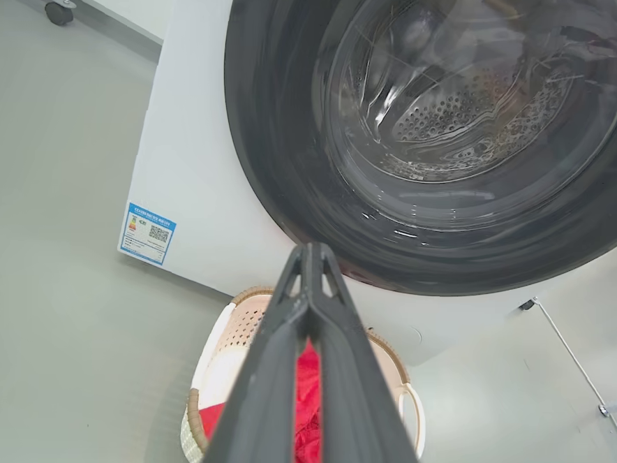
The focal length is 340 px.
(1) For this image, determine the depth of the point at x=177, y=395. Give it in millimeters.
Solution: 472 mm
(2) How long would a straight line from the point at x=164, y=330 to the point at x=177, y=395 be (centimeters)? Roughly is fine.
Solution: 10 cm
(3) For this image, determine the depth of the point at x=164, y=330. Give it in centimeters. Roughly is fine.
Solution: 52 cm
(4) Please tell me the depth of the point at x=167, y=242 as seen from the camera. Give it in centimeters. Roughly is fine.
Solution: 52 cm
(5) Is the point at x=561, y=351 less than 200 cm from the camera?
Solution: yes
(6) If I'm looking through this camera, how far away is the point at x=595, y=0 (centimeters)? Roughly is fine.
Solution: 29 cm
